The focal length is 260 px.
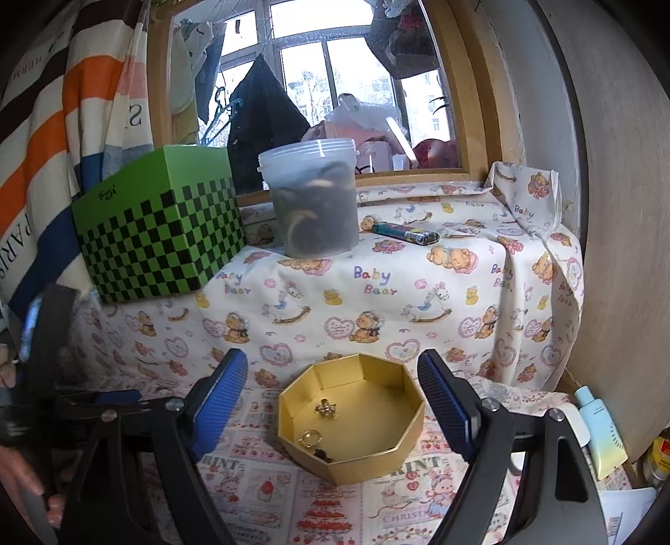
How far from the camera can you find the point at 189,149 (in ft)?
0.623

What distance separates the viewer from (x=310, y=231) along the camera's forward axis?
0.738ft

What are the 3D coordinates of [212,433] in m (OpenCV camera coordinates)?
(-0.041, 0.052, 0.070)

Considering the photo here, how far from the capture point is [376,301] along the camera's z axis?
8.89 inches

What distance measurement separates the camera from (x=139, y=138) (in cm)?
24.3

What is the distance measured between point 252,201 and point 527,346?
421 mm

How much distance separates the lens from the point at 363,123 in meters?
0.352

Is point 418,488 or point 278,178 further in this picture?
point 278,178

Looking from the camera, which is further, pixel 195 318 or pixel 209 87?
pixel 209 87

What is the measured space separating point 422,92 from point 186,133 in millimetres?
1300

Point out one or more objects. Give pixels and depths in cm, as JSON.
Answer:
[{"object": "gold octagonal box", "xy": [352, 424], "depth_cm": 21.4}, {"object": "green checkered box", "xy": [159, 235], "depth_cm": 18.6}]

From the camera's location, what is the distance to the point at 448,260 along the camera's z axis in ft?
0.673

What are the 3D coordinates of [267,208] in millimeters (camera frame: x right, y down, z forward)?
(-85, -95, 313)

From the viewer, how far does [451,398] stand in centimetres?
7.6

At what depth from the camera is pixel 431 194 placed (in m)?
0.295

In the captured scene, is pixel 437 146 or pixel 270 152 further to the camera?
pixel 437 146

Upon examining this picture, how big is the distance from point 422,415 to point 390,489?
0.218 feet

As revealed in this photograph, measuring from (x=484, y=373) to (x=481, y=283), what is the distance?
0.129 metres
